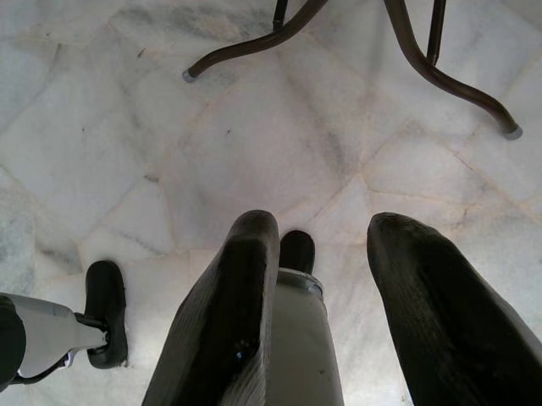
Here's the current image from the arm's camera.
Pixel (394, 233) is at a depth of 83 millimetres.
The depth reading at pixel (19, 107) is 739 millimetres.
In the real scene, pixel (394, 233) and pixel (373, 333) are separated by 597 millimetres, point to point.
